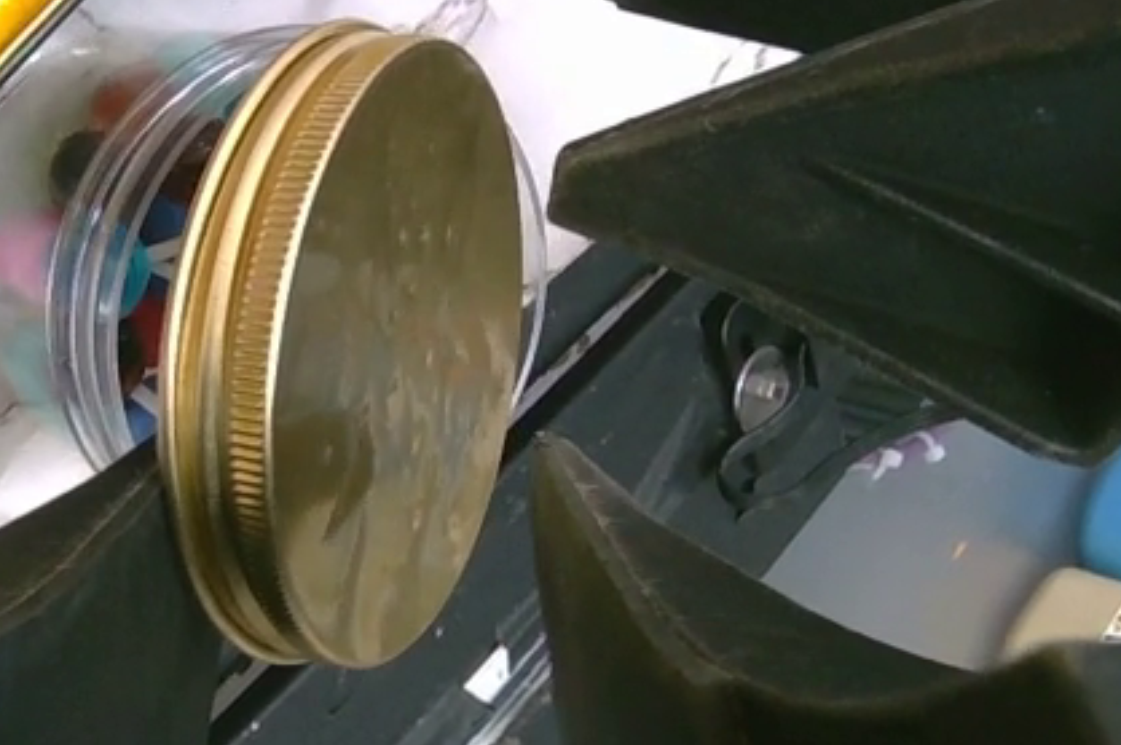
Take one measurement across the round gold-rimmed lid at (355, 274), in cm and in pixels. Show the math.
Physical size: about 7.7 cm
Endpoints: (287, 660), (397, 37)
Apparent size = sqrt((397 - 287)^2 + (660 - 37)^2) = 633 px
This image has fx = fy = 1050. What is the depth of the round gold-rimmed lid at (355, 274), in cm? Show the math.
Depth = focal length * physical size / apparent size = 1050 * 7.7 / 633 = 12.8 cm
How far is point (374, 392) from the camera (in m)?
0.132
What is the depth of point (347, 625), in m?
0.131
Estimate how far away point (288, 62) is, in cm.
12.7
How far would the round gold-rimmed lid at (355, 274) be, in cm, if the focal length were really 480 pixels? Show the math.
Depth = focal length * physical size / apparent size = 480 * 7.7 / 633 = 5.8 cm
